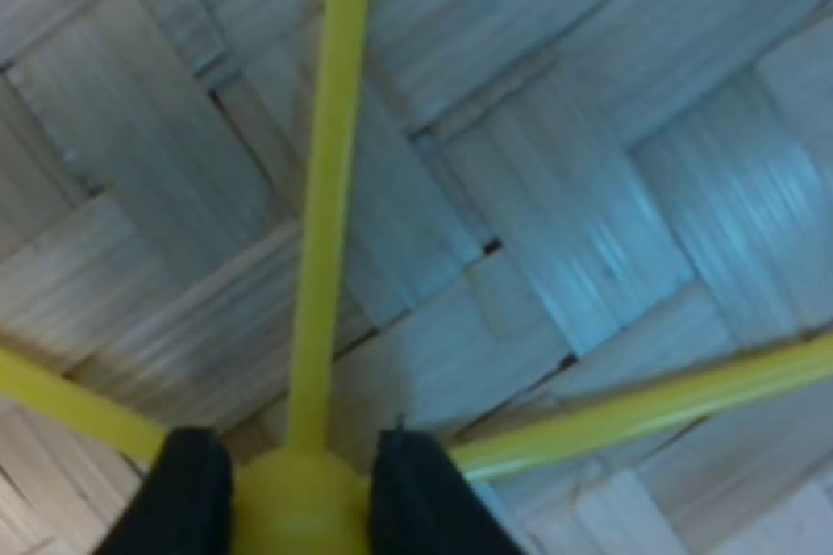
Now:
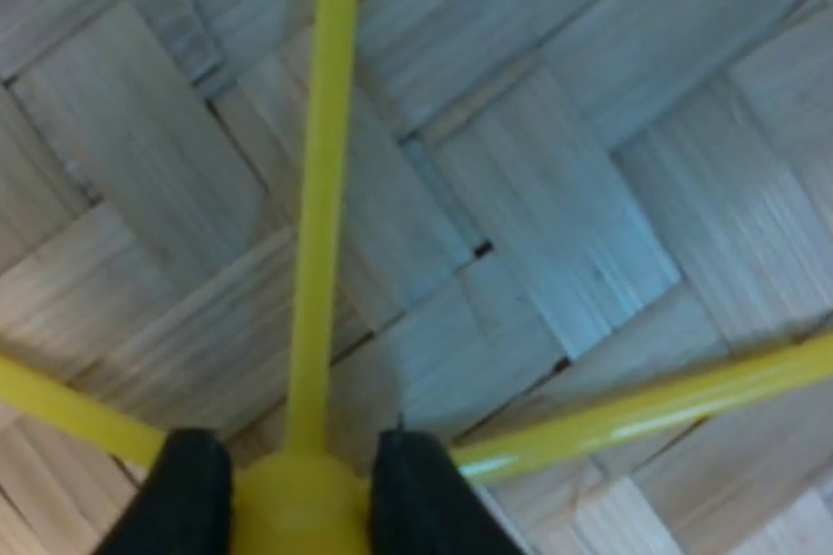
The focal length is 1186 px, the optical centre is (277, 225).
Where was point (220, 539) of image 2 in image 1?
on the gripper
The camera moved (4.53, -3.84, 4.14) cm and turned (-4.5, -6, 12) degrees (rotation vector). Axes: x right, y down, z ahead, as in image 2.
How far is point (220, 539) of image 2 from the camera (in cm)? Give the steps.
In image 1: it moves with the camera, so can't triangulate
Depth by eye ≈ 10.1 cm
